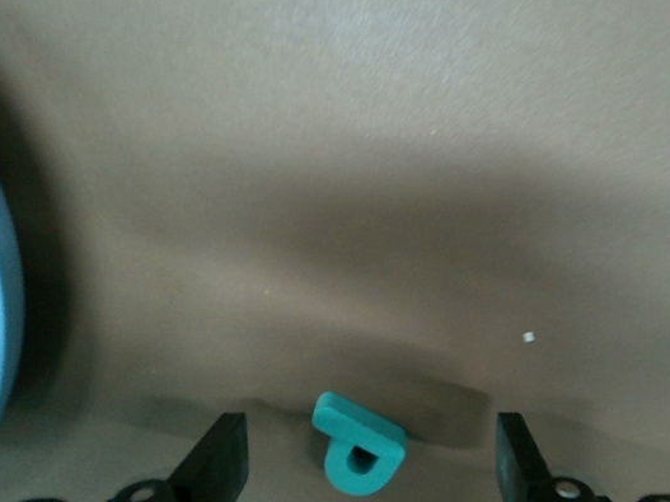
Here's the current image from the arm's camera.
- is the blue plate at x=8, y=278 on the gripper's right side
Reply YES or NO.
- NO
